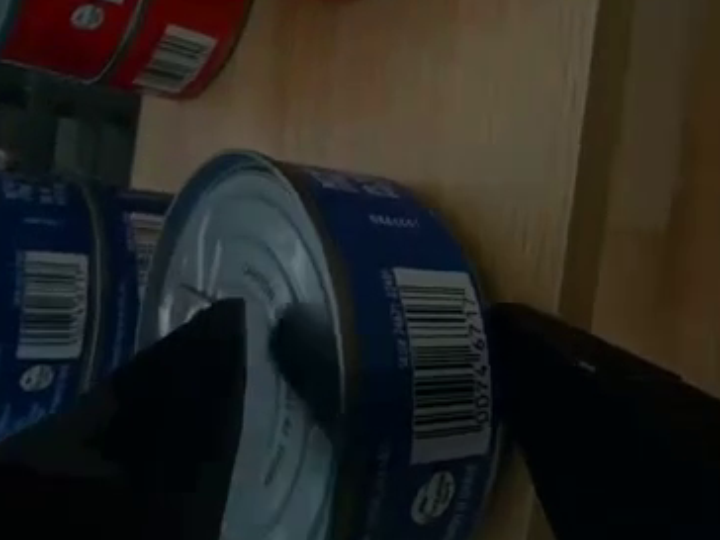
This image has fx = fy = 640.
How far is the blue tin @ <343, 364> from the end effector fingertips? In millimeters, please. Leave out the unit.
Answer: 20
